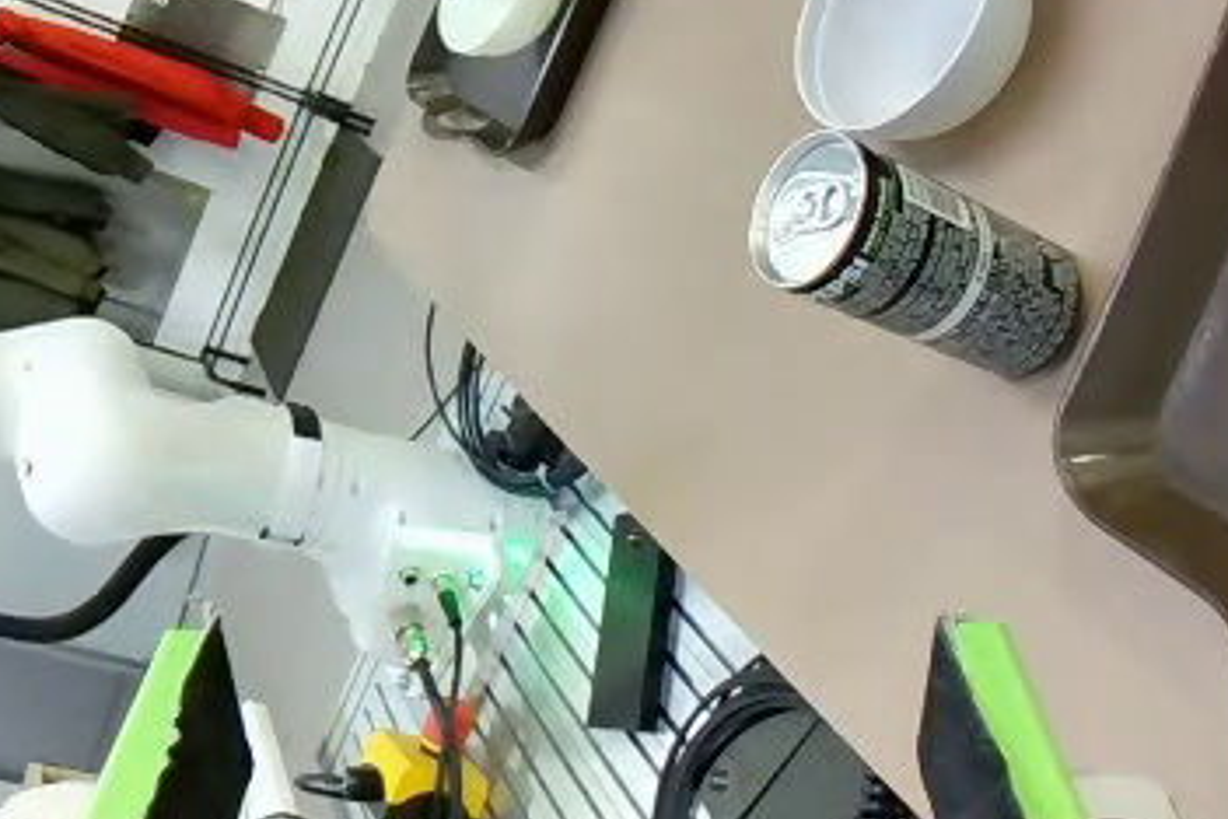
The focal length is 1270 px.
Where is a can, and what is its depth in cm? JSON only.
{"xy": [862, 232], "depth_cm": 36.6}
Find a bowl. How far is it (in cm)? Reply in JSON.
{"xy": [914, 12], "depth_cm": 52.9}
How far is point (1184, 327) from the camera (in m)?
0.371
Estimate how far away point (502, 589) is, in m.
0.976
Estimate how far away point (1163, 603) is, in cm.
35.3
